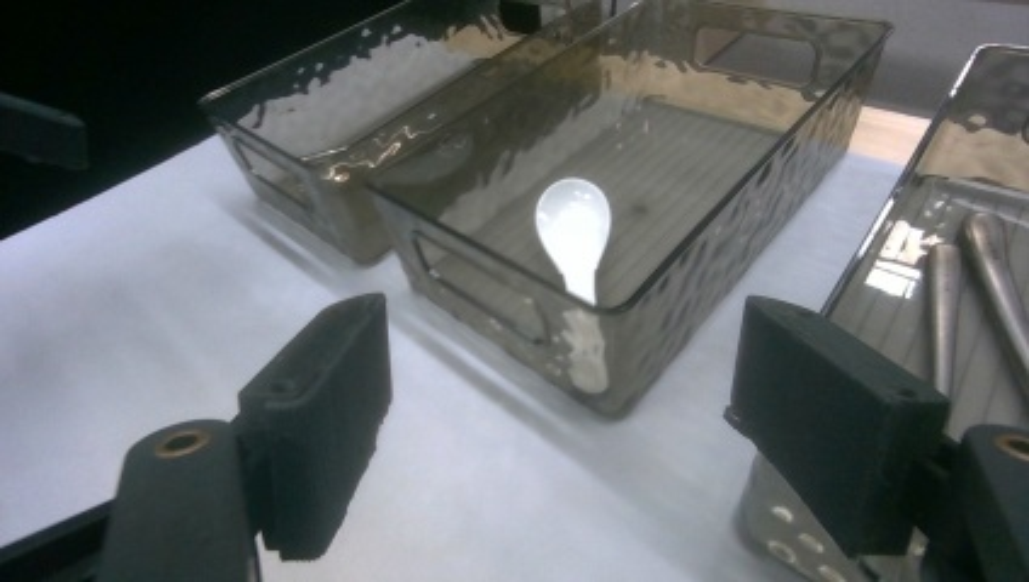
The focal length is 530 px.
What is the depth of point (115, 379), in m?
0.29
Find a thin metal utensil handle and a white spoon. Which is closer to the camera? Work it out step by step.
Thin metal utensil handle: at (984, 229), depth: about 26.8 cm
White spoon: at (573, 212), depth: about 30.1 cm
Comparison: 26.8 < 30.1
Closer to the camera: thin metal utensil handle
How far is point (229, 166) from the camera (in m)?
0.44
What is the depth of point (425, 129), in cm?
30.9
